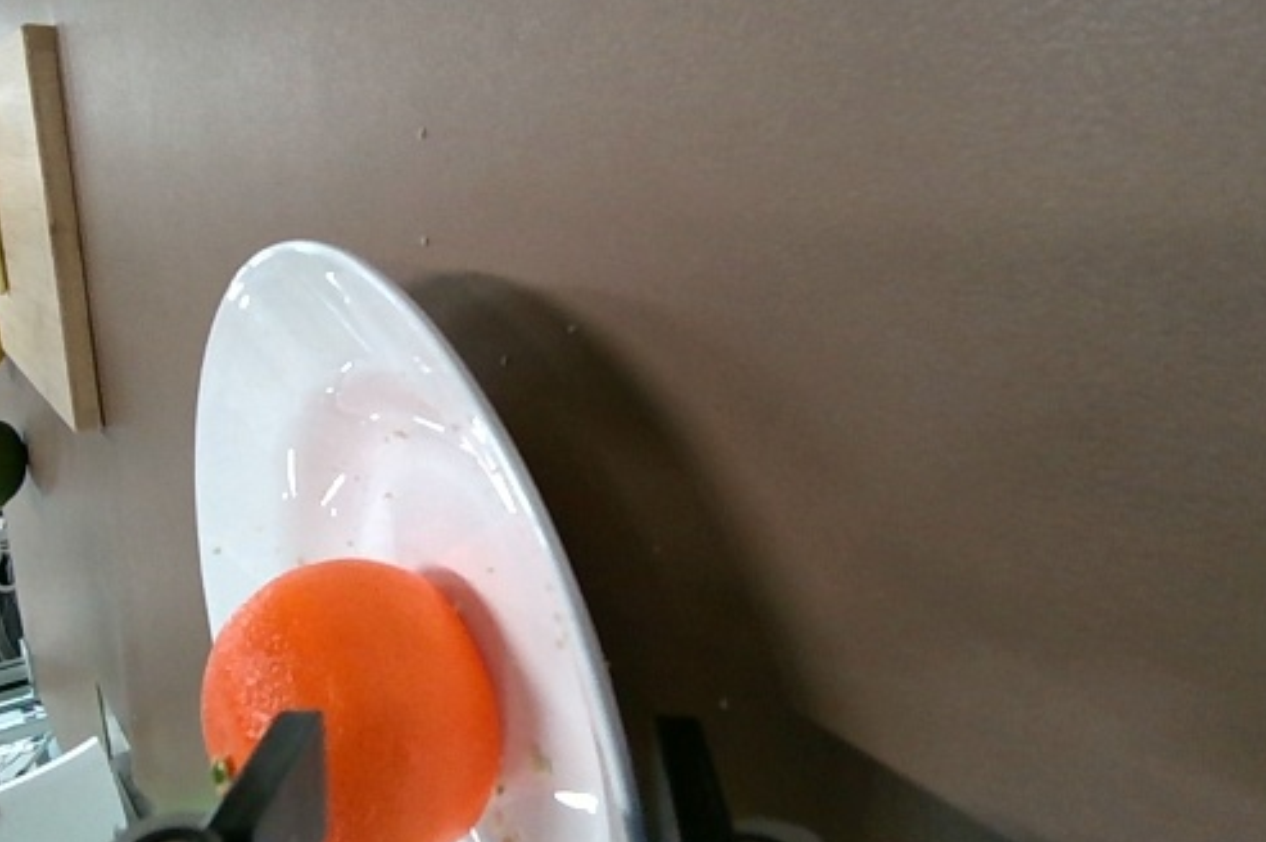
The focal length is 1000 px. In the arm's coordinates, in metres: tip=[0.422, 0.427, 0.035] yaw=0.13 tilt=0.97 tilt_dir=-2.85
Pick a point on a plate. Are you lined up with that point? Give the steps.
Plate: at (347, 435)
Going straight down, the gripper lands at: (675, 692)
Offset right in the image ≈ -0.119 m
Offset up in the image ≈ 0.025 m
Image right, in the arm's axes = (cos(yaw), sin(yaw)) = (cos(0.13), sin(0.13)) = (0.992, 0.130)
Image up, in the arm's axes = (-sin(yaw), cos(yaw)) = (-0.130, 0.992)
Move = offset right × image right + offset up × image up = -0.119 × (0.992, 0.130) + 0.025 × (-0.130, 0.992) = (-0.121, 0.009) m
Target = tip + move = (0.422, 0.427) + (-0.121, 0.009) = (0.301, 0.436) m
Length of the move = √((-0.121)² + 0.009²) = 0.121 m
Lined up (within 0.02 m)? 0.121 ≥ 0.02, so no
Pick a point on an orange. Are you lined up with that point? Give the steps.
Orange: at (363, 645)
Going straight down, the gripper lands at: (675, 692)
Offset right in the image ≈ -0.059 m
Offset up in the image ≈ -0.004 m
Image right, in the arm's axes = (cos(yaw), sin(yaw)) = (cos(0.13), sin(0.13)) = (0.992, 0.130)
Image up, in the arm's axes = (-sin(yaw), cos(yaw)) = (-0.130, 0.992)
Move = offset right × image right + offset up × image up = -0.059 × (0.992, 0.130) + (-0.004) × (-0.130, 0.992) = (-0.058, -0.012) m
Target = tip + move = (0.422, 0.427) + (-0.058, -0.012) = (0.364, 0.415) m
Length of the move = √((-0.058)² + (-0.012)²) = 0.059 m
Lined up (within 0.02 m)? 0.059 ≥ 0.02, so no
